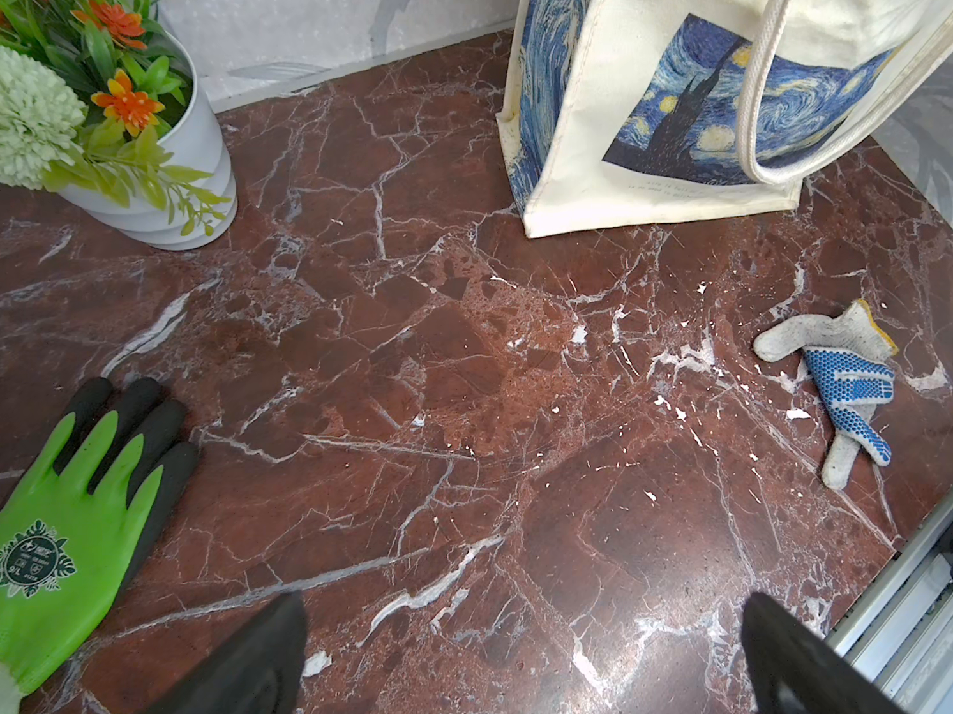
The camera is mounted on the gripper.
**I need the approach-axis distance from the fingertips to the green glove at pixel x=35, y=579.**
5.1 inches

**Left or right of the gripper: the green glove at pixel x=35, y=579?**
left

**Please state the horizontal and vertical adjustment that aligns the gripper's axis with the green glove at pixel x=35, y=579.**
left by 12.6 inches; down by 5.9 inches

